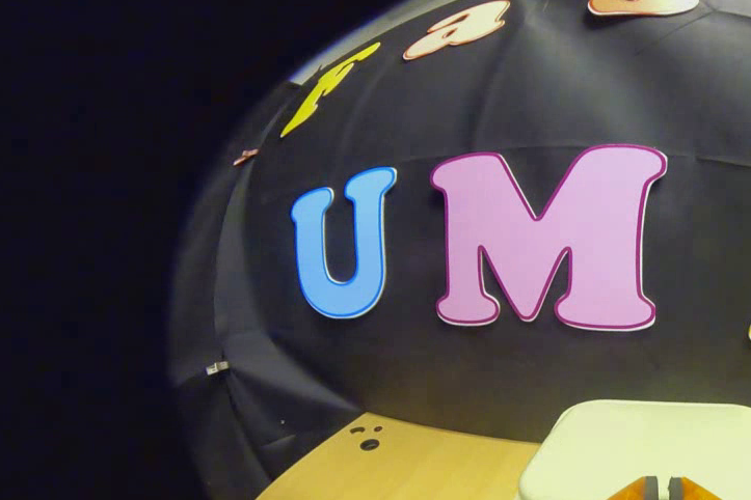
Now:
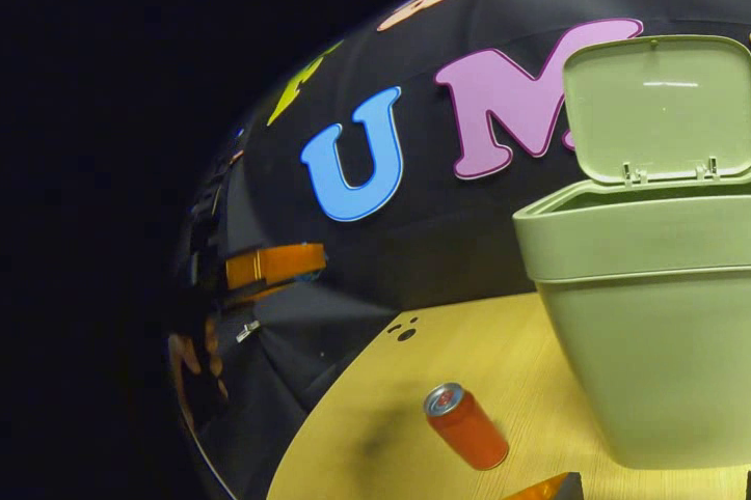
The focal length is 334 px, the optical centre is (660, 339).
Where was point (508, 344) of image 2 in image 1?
[474, 496]
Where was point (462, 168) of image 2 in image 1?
[445, 309]
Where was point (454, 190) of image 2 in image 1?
[436, 328]
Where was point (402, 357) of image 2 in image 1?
[365, 470]
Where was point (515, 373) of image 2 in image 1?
out of view
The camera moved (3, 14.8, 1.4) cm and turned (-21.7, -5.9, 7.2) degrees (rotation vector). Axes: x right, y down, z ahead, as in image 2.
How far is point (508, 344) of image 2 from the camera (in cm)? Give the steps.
In image 1: (474, 496)
Lens distortion: too large to triangulate
Depth by eye: about 55.4 cm
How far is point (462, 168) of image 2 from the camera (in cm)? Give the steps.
In image 1: (445, 309)
Lens distortion: too large to triangulate
Depth by eye: about 43.8 cm
